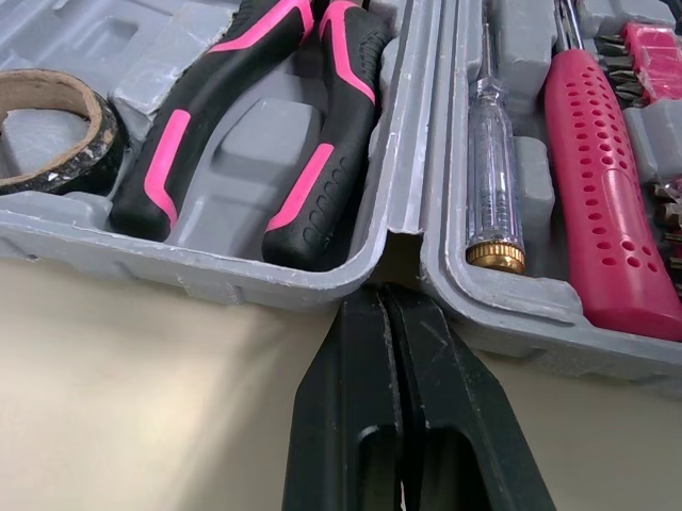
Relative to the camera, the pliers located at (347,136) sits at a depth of 10 cm.
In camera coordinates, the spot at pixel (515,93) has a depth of 13 cm.
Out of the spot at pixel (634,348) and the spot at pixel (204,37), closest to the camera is the spot at pixel (634,348).
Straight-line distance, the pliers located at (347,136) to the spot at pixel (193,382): 7 cm.
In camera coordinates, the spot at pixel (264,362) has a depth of 9 cm.
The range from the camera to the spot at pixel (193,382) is 9 cm.
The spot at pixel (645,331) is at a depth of 8 cm.
